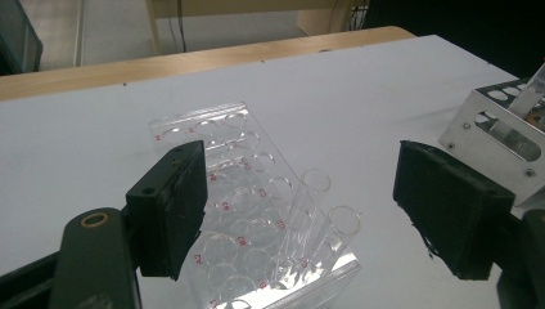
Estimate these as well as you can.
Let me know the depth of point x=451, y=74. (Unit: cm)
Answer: 46.1 centimetres.
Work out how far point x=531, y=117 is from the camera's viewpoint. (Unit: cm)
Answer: 25.5 centimetres.
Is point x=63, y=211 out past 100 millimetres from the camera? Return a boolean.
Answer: True
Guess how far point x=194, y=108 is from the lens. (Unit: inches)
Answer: 13.3 inches.
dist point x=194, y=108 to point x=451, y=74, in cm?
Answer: 41.9 centimetres.
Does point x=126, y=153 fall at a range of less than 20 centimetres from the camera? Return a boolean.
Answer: False
